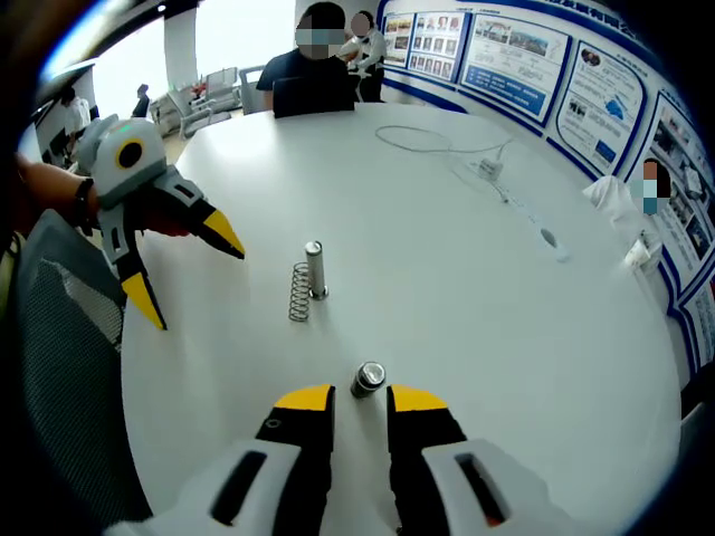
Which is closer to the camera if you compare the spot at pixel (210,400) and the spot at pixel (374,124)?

The spot at pixel (210,400)

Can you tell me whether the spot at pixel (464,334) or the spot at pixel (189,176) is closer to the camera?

The spot at pixel (464,334)

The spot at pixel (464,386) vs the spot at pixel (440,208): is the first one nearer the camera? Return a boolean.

True

